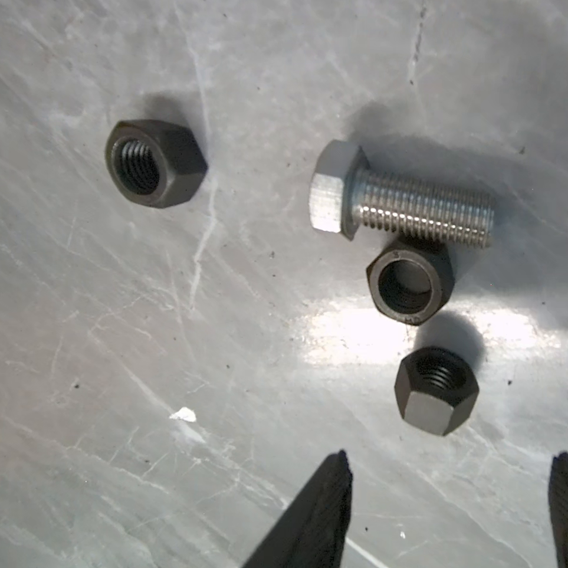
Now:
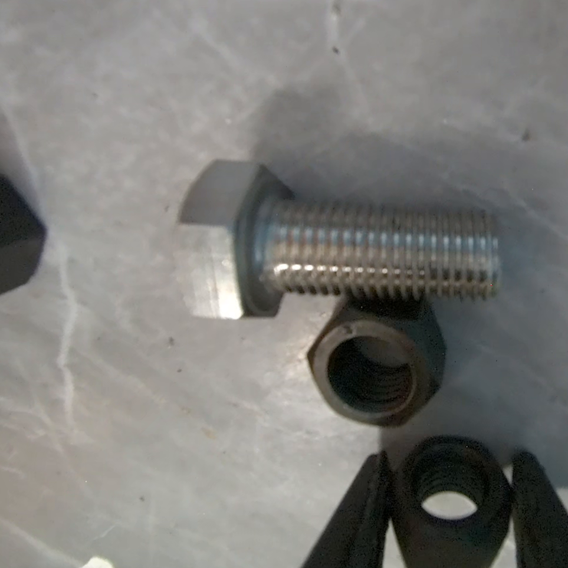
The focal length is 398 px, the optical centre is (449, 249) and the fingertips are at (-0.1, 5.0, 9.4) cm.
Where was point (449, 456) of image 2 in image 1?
[442, 360]
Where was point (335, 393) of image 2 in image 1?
[380, 296]
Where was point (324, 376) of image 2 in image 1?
[375, 283]
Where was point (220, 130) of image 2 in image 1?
[332, 120]
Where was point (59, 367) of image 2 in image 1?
[194, 262]
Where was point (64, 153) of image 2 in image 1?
[230, 121]
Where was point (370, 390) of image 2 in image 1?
[401, 299]
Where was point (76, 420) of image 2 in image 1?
[196, 301]
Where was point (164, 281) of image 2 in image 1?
[276, 212]
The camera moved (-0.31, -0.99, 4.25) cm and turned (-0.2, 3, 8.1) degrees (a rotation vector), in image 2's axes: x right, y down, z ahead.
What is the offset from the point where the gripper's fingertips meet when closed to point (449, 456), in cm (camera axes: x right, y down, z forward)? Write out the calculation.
In image 1: (442, 360)
Lens distortion: small
With the camera's turn undone = (442, 360) rotated by (0.2, -3, -8.1) degrees = (437, 360)
Disparity in y = 360 - 456 = -96 px
Pixels from centre = 360 - 249 = 111 px
Depth = (focal length × move down - pixels from centre × move ahead) / disparity = (398 × (-0.99) - 111 × 4.25) / (-96) = (-394.02 - 471.75) / (-96) = -865.77 / (-96) = 9.0 cm
Right of the camera ≈ 0.0 cm
Down from the camera ≈ 4.4 cm
Offset = (right, down, depth) - fingertips = (0.0, 4.4, 9.0) - (-0.1, 5.0, 9.4) = (0.1, -0.6, -0.4) cm
Between the fingers? yes
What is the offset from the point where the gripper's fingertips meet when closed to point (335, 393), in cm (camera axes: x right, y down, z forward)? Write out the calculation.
In image 1: (380, 296)
Lens distortion: small
With the camera's turn undone = (380, 296) rotated by (0.2, -3, -8.1) degrees = (366, 306)
Disparity in y = 306 - 393 = -87 px
Pixels from centre = 306 - 249 = 57 px
Depth = (focal length × move down - pixels from centre × move ahead) / disparity = (398 × (-0.99) - 57 × 4.25) / (-87) = (-394.02 - 242.25) / (-87) = -636.27 / (-87) = 7.3 cm
Right of the camera = (x - centre x) × depth / focal length = (335 - 449) × 7.3 / 398 = -2.1 cm
Down from the camera = (y - centre y) × depth / focal length = (393 - 249) × 7.3 / 398 = 2.6 cm
Offset = (right, down, depth) - fingertips = (-2.1, 2.6, 7.3) - (-0.1, 5.0, 9.4) = (-2.0, -2.4, -2.1) cm
Between the fingers? no
